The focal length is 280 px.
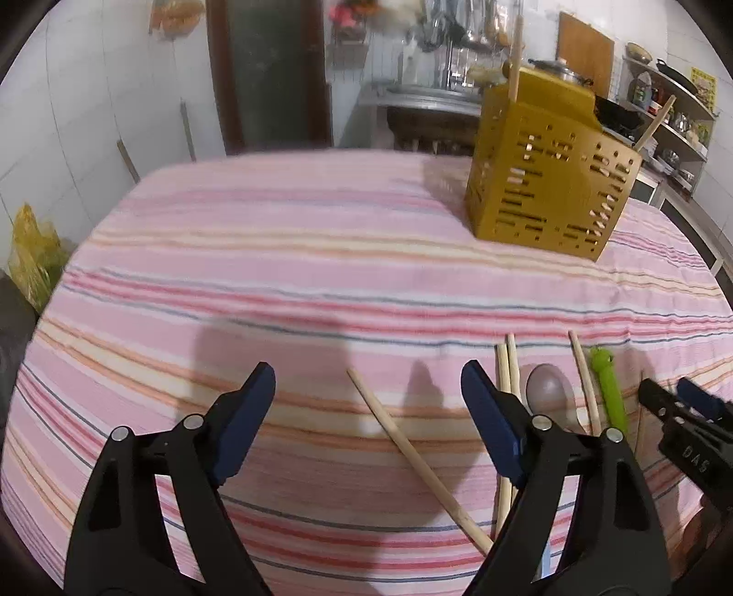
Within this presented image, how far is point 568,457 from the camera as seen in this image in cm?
5.0

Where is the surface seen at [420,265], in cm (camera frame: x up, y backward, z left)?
(2.0, -20.9, -4.1)

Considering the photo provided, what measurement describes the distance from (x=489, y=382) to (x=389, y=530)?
0.084 metres

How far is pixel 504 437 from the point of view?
2.67 inches

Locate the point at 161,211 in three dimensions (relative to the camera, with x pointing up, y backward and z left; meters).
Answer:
(0.097, -0.265, 0.248)

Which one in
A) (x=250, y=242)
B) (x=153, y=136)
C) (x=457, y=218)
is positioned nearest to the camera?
(x=250, y=242)

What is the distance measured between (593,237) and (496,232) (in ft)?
0.361

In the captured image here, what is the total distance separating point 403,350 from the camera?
163mm

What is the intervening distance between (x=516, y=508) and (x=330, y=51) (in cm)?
155.1

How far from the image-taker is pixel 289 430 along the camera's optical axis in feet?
0.422

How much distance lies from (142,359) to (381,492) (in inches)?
6.71

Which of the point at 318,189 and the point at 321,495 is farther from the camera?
the point at 318,189

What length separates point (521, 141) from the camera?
0.167 meters

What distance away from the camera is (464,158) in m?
0.357

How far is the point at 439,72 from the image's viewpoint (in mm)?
1016

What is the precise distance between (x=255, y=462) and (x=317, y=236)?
0.175 metres

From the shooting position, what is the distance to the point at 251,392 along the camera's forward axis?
8.5 centimetres

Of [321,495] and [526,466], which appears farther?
[321,495]

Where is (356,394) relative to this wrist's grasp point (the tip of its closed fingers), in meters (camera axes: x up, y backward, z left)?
(-0.020, -0.014, 0.005)

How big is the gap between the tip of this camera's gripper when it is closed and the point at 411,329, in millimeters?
51

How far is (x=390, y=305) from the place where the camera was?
18.4 centimetres

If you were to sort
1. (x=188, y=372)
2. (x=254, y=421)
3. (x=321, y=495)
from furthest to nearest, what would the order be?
(x=188, y=372), (x=321, y=495), (x=254, y=421)

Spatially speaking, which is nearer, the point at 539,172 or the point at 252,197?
the point at 539,172

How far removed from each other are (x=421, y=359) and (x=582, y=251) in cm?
21.4

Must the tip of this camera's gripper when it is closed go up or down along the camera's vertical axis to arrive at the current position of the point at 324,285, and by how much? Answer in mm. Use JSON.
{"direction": "up", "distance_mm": 39}

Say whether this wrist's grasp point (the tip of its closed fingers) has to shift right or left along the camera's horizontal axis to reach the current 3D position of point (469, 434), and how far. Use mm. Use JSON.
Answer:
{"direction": "right", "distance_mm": 54}

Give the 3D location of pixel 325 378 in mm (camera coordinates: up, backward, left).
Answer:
(-47, -150, 23)
